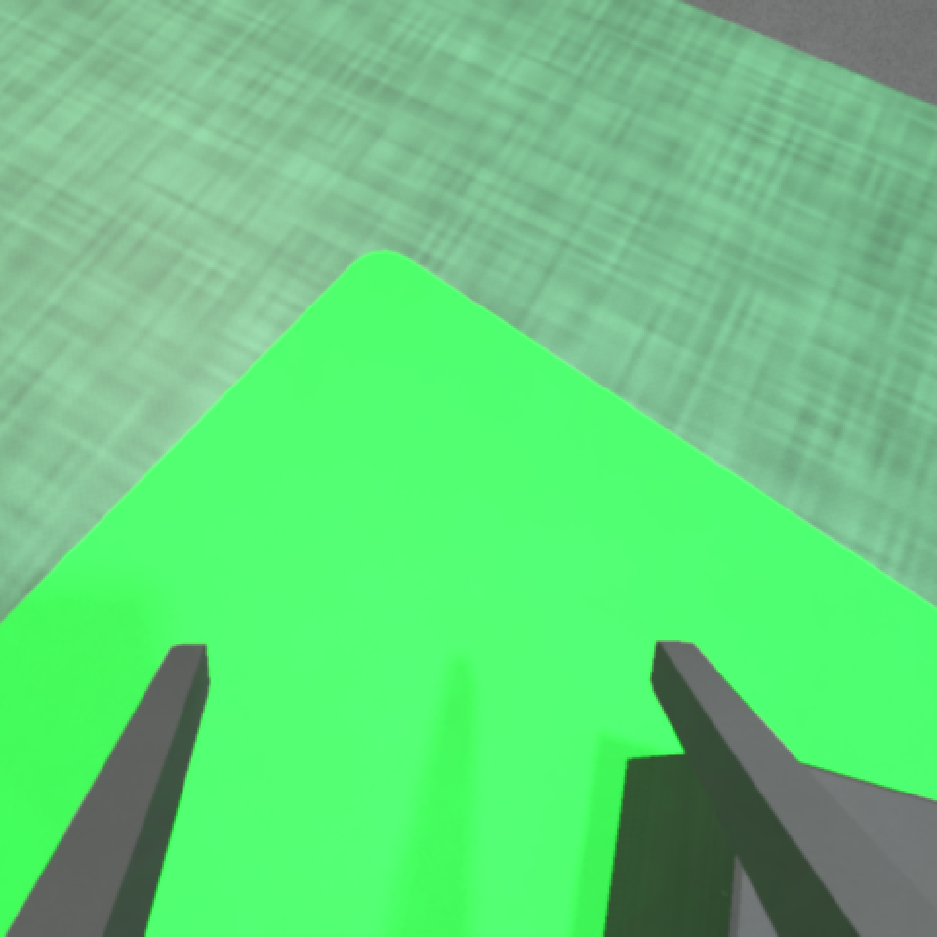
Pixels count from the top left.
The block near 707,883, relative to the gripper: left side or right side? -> Right.
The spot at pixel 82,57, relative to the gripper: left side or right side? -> Left.
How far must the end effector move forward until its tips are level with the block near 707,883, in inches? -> About 0.3 inches.
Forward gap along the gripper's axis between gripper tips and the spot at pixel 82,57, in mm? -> About 226 millimetres.
